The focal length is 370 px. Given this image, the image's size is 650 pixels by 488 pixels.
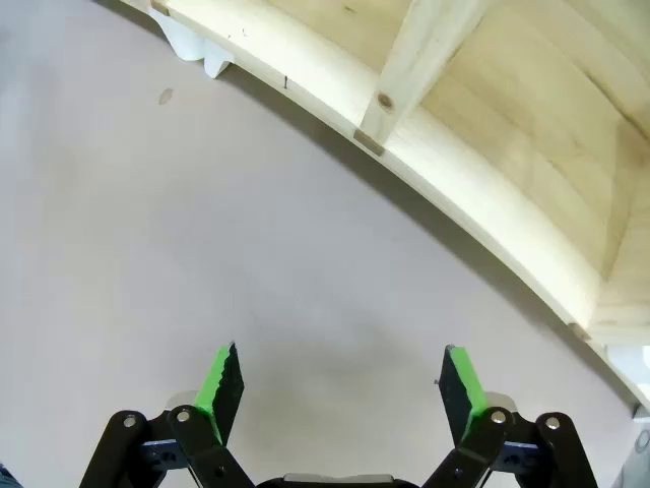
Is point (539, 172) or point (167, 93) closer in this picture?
point (539, 172)

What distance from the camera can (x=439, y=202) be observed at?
0.214 m

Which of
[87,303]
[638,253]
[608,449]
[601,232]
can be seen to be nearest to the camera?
[638,253]

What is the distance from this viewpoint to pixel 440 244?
10.58 inches

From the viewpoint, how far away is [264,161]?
0.866ft

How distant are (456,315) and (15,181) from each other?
392 mm

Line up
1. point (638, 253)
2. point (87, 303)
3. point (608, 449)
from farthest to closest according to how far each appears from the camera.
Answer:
point (608, 449)
point (87, 303)
point (638, 253)

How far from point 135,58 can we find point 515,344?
0.409 m

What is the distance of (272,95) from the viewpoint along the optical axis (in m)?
0.273

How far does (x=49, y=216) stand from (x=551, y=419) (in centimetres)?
33.9

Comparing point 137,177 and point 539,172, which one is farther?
point 137,177

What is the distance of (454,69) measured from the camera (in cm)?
21.5

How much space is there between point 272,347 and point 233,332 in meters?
0.029

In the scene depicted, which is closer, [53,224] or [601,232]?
[601,232]

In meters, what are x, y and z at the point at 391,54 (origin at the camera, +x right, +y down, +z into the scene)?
(0.028, -0.085, 0.139)

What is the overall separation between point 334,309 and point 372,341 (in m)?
0.035

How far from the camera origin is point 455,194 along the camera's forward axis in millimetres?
204

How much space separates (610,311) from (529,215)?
3.48 inches

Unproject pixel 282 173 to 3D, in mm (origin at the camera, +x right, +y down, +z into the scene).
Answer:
(-32, -59, 264)

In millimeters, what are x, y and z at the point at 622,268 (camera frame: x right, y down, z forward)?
(209, 10, 199)

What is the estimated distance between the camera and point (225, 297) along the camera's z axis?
247mm

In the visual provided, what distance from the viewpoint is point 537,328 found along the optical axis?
268 mm

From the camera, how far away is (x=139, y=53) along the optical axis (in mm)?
268
